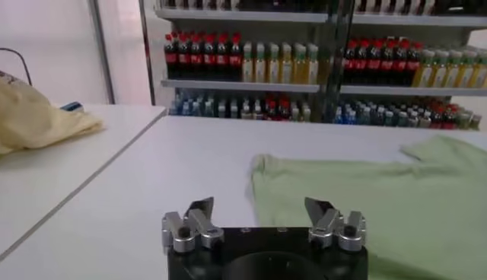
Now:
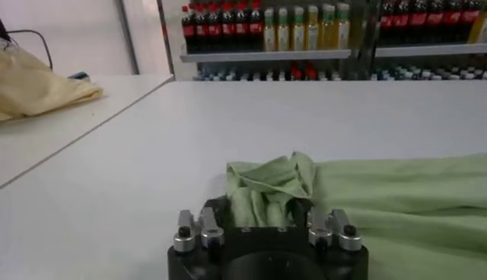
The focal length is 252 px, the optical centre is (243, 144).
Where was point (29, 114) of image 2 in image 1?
[31, 147]
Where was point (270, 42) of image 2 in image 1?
[248, 74]
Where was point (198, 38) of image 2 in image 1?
[180, 65]
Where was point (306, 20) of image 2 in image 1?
[280, 56]
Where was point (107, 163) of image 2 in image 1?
[130, 201]
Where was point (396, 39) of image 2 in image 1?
[357, 79]
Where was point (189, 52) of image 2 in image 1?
[169, 78]
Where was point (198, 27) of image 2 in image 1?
[181, 56]
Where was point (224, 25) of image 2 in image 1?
[206, 55]
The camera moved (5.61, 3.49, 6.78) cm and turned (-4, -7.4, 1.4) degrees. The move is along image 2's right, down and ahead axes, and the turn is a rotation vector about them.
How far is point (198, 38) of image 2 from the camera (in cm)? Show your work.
Match in image 1: (180, 65)
Lens distortion: small
Corrected for the turn = (180, 65) rotated by (4, 7.4, -1.4) degrees = (210, 49)
Parallax in x = 210 − 198 = 12 px
Pixels from centre = 210 − 243 = -33 px
Depth = (focal length × move right − pixels from centre × move ahead) / parallax = (252 × 5.61 − (-33) × 6.78) / 12 = (1413.72 − (-223.74)) / 12 = 1637.46 / 12 = 136.5 cm
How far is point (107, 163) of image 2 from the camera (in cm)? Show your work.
Match in image 1: (130, 201)
Lens distortion: small
Corrected for the turn = (130, 201) rotated by (4, 7.4, -1.4) degrees = (169, 183)
Parallax in x = 169 − 107 = 62 px
Pixels from centre = 169 − 243 = -74 px
Depth = (focal length × move right − pixels from centre × move ahead) / parallax = (252 × 5.61 − (-74) × 6.78) / 62 = (1413.72 − (-501.72)) / 62 = 1915.44 / 62 = 30.9 cm
